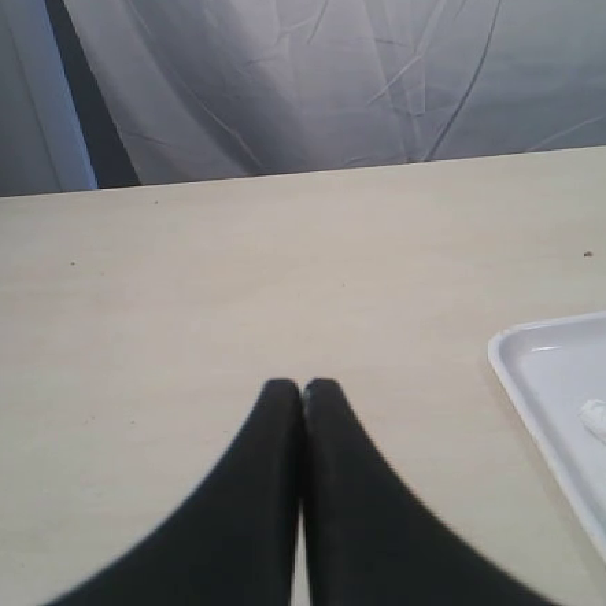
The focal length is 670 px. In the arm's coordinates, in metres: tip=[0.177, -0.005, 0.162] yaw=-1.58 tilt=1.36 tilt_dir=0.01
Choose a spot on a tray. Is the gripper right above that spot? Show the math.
Tray: pixel (546, 401)
Going straight down, the gripper lands: below the image
Gap right in the image ~ 0.118 m
Gap up in the image ~ 0.183 m
Image right, in the arm's axes = (cos(yaw), sin(yaw)) = (cos(-1.58), sin(-1.58)) = (-0.009, -1.000)
Image up, in the arm's axes = (-sin(yaw), cos(yaw)) = (1.000, -0.009)
Move = gap right * image right + gap up * image up = 0.118 * (-0.009, -1.000) + 0.183 * (1.000, -0.009) = (0.182, -0.120) m
Target = tip + move = (0.177, -0.005) + (0.182, -0.120) = (0.359, -0.125) m
Distance to move = sqrt(0.182**2 + (-0.120)**2) = 0.218 m
Lined up (within 0.02 m)? 0.218 >= 0.02, so no
